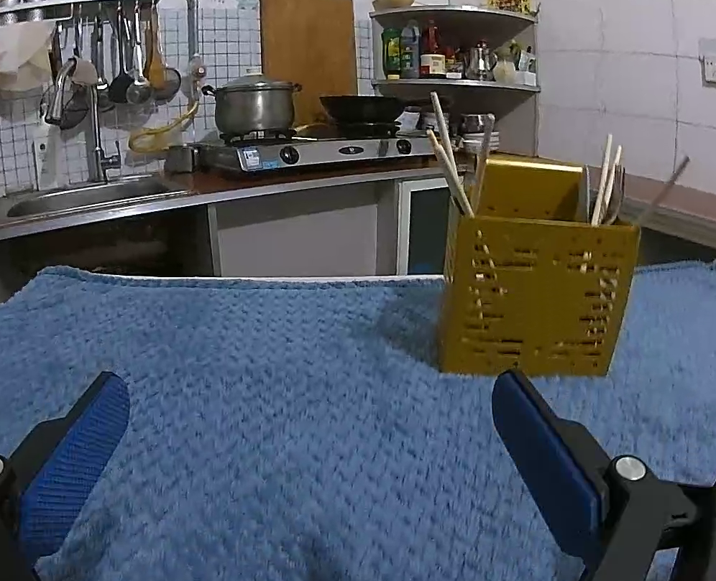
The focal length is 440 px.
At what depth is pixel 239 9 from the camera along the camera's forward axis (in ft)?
4.462

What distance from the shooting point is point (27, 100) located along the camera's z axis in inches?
40.98

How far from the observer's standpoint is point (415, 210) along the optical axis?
1.405 m

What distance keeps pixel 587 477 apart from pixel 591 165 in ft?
6.187

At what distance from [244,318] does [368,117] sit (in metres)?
1.165

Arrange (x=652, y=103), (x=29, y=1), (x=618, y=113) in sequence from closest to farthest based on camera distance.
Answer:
(x=29, y=1)
(x=652, y=103)
(x=618, y=113)

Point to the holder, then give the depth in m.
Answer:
[533,296], 0.318 m

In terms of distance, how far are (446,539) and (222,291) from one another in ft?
1.187

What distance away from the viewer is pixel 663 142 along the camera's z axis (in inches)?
52.33

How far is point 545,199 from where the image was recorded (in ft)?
1.182

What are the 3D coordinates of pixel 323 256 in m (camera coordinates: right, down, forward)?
(-0.103, -0.103, 1.321)

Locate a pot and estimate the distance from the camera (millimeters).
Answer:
[252,106], 1157 millimeters

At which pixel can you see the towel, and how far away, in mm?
(236, 406), 302 mm

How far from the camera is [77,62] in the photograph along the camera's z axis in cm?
92.3

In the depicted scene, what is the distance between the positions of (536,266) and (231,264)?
0.940 meters

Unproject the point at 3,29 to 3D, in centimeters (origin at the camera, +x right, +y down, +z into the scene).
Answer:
(-101.3, -74.4, 80.6)

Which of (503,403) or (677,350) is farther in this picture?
(677,350)

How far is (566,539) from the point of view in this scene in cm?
7.0

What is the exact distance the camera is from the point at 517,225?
0.978ft

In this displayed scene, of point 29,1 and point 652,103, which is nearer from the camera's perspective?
point 29,1

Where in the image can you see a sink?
[92,200]

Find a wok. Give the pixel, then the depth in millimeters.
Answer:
(362, 106), 1367 millimeters
